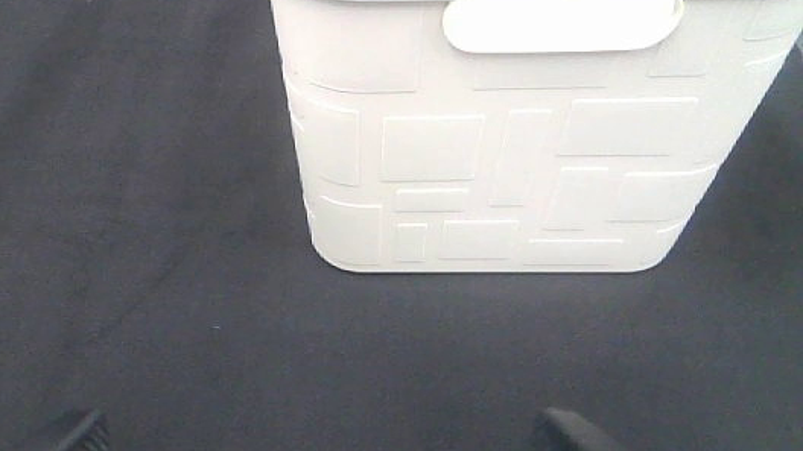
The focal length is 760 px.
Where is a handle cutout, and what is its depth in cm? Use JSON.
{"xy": [560, 18], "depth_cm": 32.4}
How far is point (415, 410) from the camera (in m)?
0.418
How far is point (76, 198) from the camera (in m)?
0.539
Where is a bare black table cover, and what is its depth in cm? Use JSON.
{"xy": [60, 202], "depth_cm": 53.6}
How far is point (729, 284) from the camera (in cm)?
46.8
